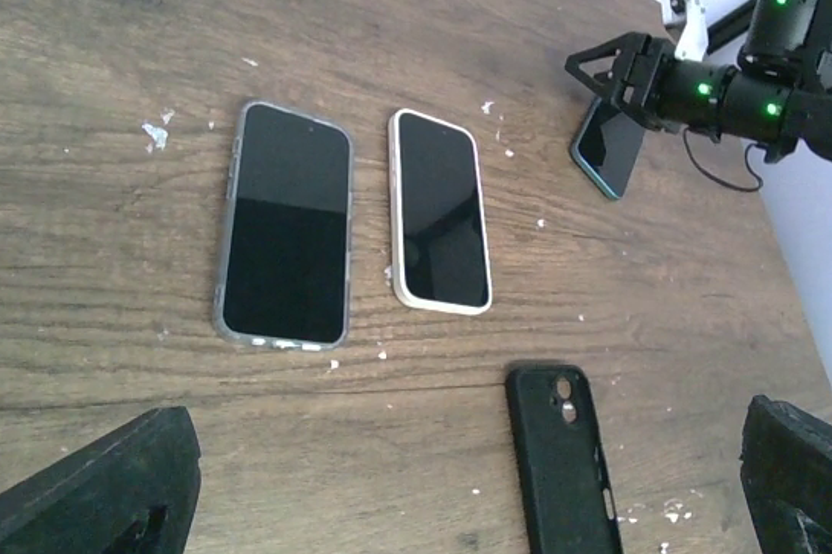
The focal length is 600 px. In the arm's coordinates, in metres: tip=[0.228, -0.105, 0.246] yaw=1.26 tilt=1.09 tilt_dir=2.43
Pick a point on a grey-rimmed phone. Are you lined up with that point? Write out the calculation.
Grey-rimmed phone: pixel (287, 225)
Going straight down, the gripper lands at: (148, 517)
Error right in the image ≈ 0.038 m
Error up in the image ≈ 0.156 m
Image right, in the arm's axes = (cos(yaw), sin(yaw)) = (cos(1.26), sin(1.26)) = (0.306, 0.952)
Image up, in the arm's axes = (-sin(yaw), cos(yaw)) = (-0.952, 0.306)
Move = error right × image right + error up × image up = 0.038 × (0.306, 0.952) + 0.156 × (-0.952, 0.306) = (-0.137, 0.084) m
Goal = tip + move = (0.228, -0.105) + (-0.137, 0.084) = (0.091, -0.021) m
Distance to move = √((-0.137)² + 0.084²) = 0.161 m
Lined up (within 0.02 m)? 0.161 ≥ 0.02, so no
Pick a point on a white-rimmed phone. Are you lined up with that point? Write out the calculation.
White-rimmed phone: pixel (440, 209)
Going straight down, the gripper lands at: (148, 517)
Error right in the image ≈ 0.144 m
Error up in the image ≈ 0.202 m
Image right, in the arm's axes = (cos(yaw), sin(yaw)) = (cos(1.26), sin(1.26)) = (0.306, 0.952)
Image up, in the arm's axes = (-sin(yaw), cos(yaw)) = (-0.952, 0.306)
Move = error right × image right + error up × image up = 0.144 × (0.306, 0.952) + 0.202 × (-0.952, 0.306) = (-0.148, 0.199) m
Goal = tip + move = (0.228, -0.105) + (-0.148, 0.199) = (0.080, 0.094) m
Distance to move = √((-0.148)² + 0.199²) = 0.248 m
Lined up (within 0.02 m)? 0.248 ≥ 0.02, so no
